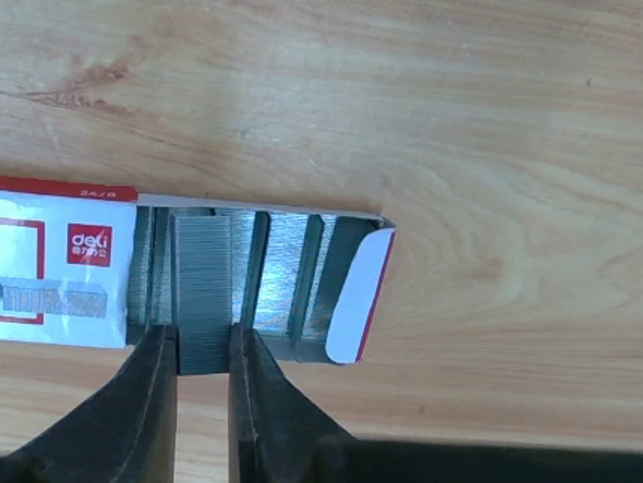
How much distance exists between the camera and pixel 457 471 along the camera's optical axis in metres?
0.04

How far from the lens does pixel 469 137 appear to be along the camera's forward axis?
16.3cm

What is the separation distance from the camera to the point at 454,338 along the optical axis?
7.28 inches

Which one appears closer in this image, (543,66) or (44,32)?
(44,32)

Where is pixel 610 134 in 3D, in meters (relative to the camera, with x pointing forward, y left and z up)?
(0.170, -0.068, 0.025)

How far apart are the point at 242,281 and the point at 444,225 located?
0.05 m

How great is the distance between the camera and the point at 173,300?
14.8 centimetres

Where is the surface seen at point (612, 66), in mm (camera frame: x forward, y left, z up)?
(164, -65, 40)

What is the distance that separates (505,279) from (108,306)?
0.340 feet

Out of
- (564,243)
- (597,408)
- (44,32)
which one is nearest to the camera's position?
(44,32)

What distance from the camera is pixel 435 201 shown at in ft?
0.55

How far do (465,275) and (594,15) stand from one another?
6.6 cm

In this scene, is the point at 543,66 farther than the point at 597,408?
No

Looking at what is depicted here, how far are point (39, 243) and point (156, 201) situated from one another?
0.03m

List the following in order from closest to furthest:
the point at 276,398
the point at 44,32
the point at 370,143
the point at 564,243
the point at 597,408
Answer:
the point at 276,398 → the point at 44,32 → the point at 370,143 → the point at 564,243 → the point at 597,408

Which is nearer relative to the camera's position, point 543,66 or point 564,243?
point 543,66

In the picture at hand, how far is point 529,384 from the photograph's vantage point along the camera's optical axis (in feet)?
0.64

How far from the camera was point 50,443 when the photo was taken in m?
0.08

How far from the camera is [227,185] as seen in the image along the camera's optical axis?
154 mm

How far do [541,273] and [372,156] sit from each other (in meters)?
0.06

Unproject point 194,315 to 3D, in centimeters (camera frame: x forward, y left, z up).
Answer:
(14.6, 3.0, -1.7)

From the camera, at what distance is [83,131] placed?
0.464 ft

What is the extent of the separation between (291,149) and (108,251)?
0.161ft
